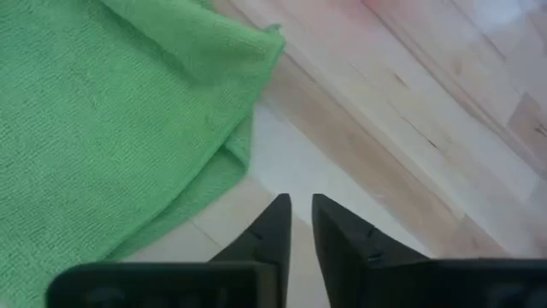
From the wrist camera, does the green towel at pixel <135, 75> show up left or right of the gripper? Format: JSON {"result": "left"}
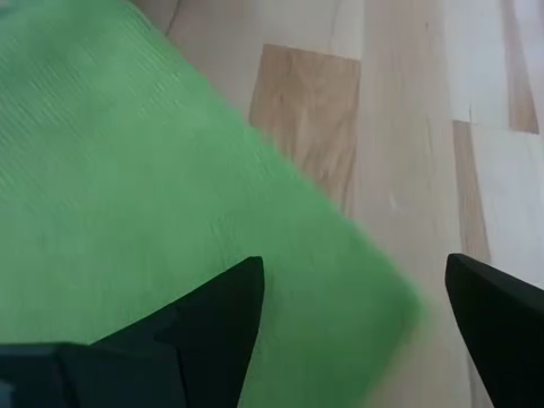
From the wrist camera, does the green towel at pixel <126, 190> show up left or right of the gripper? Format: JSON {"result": "left"}
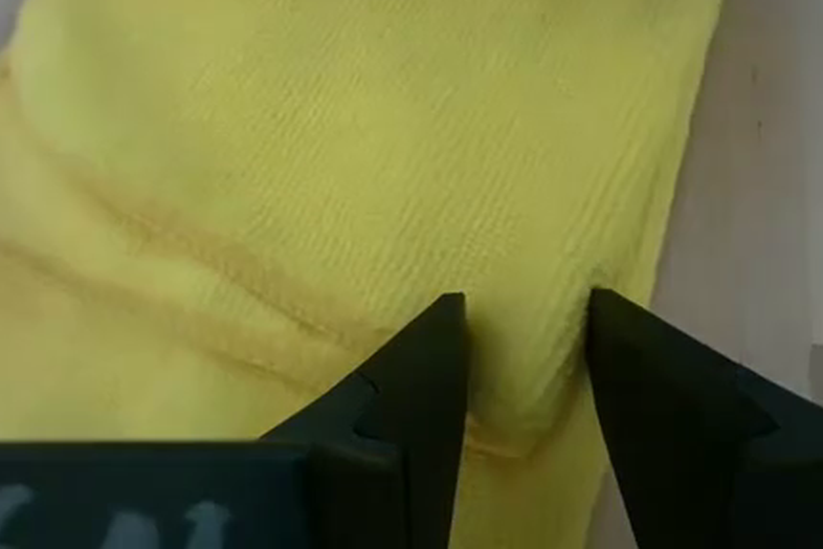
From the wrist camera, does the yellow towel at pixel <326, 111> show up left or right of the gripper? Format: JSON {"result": "left"}
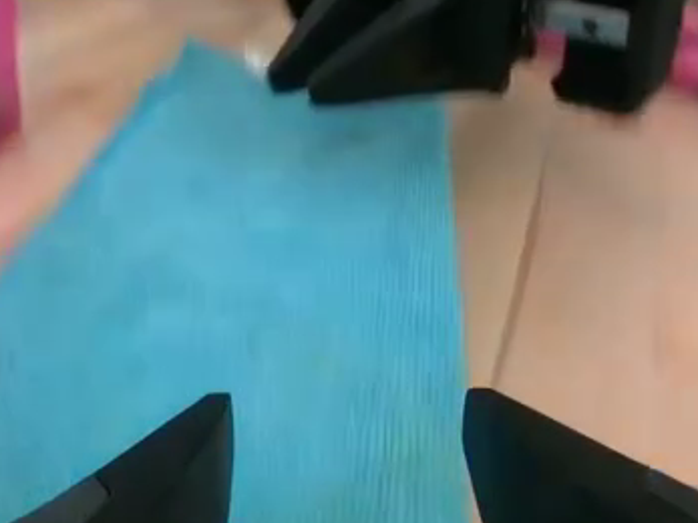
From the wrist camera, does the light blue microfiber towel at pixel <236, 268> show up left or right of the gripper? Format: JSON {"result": "left"}
